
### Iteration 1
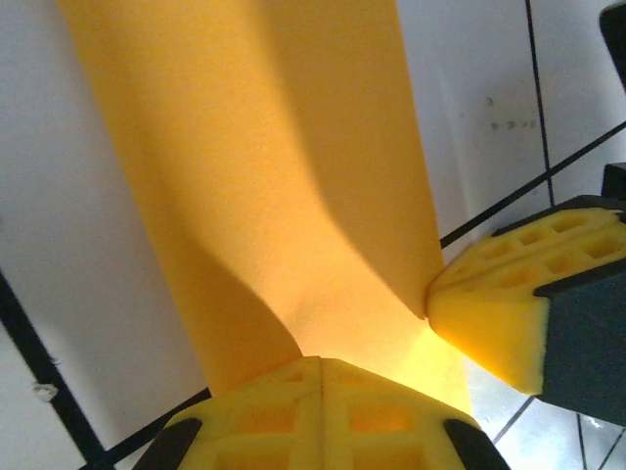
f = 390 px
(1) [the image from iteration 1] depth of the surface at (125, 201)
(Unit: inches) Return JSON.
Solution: {"value_in": 3.2}
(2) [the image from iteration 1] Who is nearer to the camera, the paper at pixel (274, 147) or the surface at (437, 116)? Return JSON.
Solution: {"value": "paper at pixel (274, 147)"}

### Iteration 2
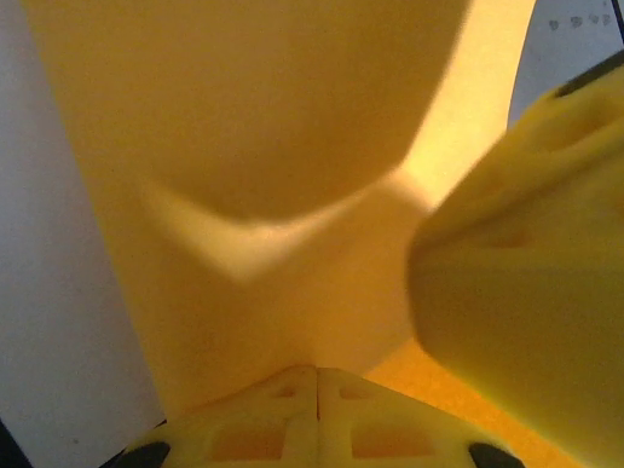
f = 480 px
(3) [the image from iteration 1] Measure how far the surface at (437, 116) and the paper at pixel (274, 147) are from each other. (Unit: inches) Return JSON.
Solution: {"value_in": 2.7}
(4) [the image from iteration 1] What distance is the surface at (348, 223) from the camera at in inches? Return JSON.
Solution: {"value_in": 4.5}

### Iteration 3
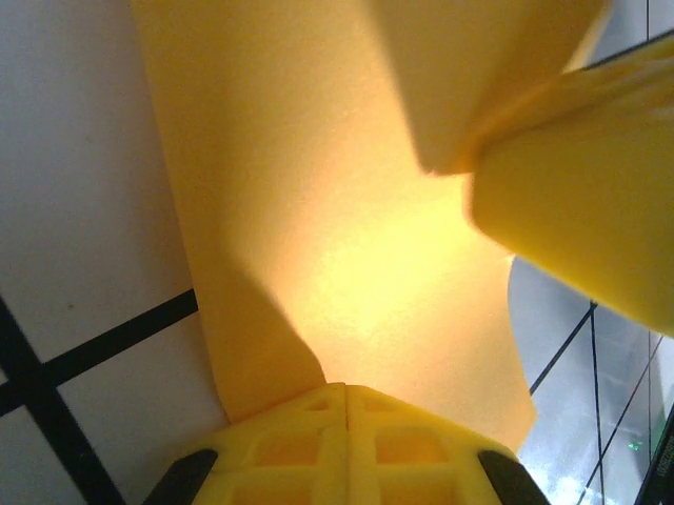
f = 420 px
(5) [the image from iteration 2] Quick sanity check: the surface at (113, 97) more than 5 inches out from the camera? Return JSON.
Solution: {"value": false}
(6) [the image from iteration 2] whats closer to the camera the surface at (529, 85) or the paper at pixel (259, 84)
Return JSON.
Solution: {"value": "paper at pixel (259, 84)"}
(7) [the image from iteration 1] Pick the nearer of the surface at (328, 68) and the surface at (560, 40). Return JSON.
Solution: {"value": "surface at (328, 68)"}
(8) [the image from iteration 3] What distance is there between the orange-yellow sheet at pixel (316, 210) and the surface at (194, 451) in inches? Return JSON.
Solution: {"value_in": 1.9}
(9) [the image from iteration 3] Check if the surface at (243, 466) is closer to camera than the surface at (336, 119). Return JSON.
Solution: {"value": true}
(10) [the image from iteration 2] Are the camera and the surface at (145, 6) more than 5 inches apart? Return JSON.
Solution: {"value": false}
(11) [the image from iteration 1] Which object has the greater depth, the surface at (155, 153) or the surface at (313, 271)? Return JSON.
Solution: {"value": "surface at (313, 271)"}
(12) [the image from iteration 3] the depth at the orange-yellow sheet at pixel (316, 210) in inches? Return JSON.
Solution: {"value_in": 3.4}
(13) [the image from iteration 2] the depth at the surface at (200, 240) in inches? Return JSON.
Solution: {"value_in": 3.2}
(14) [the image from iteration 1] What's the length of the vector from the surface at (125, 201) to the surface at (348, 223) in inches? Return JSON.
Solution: {"value_in": 2.4}
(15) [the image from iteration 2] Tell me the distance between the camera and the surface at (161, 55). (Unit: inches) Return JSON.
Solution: {"value_in": 3.0}
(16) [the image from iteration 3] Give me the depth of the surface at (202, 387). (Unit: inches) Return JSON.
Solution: {"value_in": 2.9}
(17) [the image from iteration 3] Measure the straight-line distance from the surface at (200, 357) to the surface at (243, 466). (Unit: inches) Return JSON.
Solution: {"value_in": 0.8}
